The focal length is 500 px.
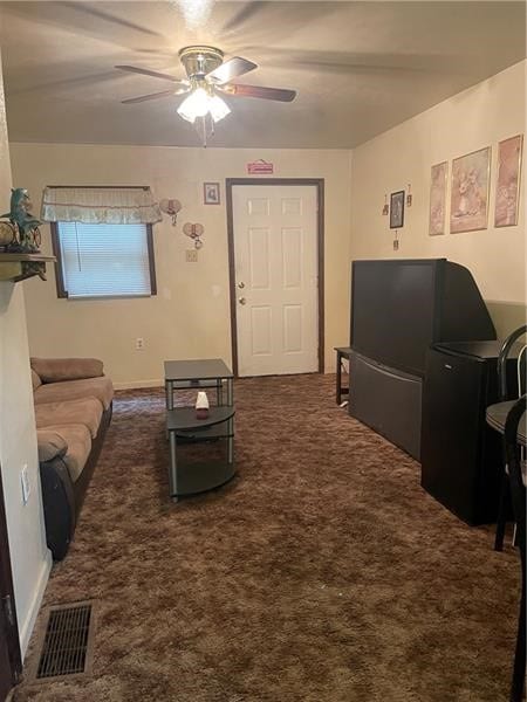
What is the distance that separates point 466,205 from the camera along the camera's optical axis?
3.58 metres

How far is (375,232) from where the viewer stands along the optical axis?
16.5 feet

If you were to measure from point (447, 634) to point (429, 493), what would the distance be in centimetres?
110

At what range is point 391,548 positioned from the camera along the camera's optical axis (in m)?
2.33

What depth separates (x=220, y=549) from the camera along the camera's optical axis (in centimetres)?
234

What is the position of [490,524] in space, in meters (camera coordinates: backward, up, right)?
(-2.50, -0.86, 1.12)

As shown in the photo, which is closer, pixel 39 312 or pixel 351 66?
pixel 351 66

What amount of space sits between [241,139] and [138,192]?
1.14 m

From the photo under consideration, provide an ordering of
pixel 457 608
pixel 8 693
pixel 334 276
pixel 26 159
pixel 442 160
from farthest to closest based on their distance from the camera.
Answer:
1. pixel 334 276
2. pixel 26 159
3. pixel 442 160
4. pixel 457 608
5. pixel 8 693

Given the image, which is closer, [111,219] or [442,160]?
[442,160]

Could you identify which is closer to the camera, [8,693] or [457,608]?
[8,693]

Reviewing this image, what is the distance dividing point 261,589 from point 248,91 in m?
2.52

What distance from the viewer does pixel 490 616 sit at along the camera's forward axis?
73.9 inches

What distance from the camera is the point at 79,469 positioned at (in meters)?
2.46

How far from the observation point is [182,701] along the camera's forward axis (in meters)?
1.53

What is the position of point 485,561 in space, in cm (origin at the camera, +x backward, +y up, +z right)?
(-221, -92, 97)

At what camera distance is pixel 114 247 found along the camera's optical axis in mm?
5105

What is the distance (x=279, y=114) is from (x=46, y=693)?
12.6 feet

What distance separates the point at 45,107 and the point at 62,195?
49.5 inches

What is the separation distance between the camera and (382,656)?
66.8 inches

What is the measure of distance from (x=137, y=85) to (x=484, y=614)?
3412mm

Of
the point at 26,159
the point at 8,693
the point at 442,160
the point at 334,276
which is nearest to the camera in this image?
the point at 8,693

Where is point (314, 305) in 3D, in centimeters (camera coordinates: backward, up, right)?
(-570, 51, 58)
